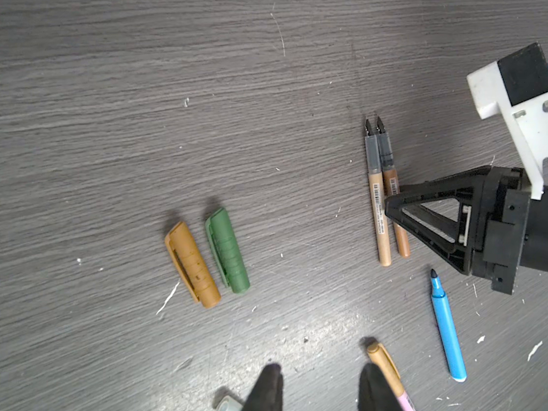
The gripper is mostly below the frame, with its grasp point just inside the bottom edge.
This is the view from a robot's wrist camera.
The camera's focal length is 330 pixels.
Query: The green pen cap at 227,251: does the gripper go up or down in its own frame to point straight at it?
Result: down
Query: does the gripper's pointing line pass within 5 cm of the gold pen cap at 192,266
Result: no
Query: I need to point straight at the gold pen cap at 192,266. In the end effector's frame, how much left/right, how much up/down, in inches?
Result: 3.2 in to the left / 1.9 in down
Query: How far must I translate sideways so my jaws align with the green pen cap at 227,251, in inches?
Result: 2.4 in to the left
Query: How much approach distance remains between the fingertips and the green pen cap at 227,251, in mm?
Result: 127 mm
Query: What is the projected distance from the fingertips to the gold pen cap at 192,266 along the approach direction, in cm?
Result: 11.5 cm
